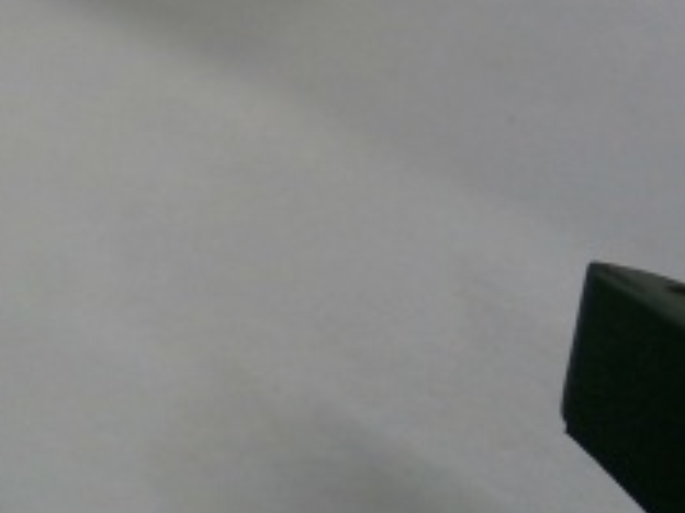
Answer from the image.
- Estimate how far from the lens point 261,34 is. Tell me briefly.
- Seen from the camera, point 261,34 lies at a depth of 18.9 cm.
- How much distance separates the camera from point 647,215? Tell me briefly.
- The estimated depth of point 647,215 from the camera is 17.3 cm.
- What is the depth value of point 508,241? Tell me briefly.
- Point 508,241 lies at roughly 16.3 cm from the camera.
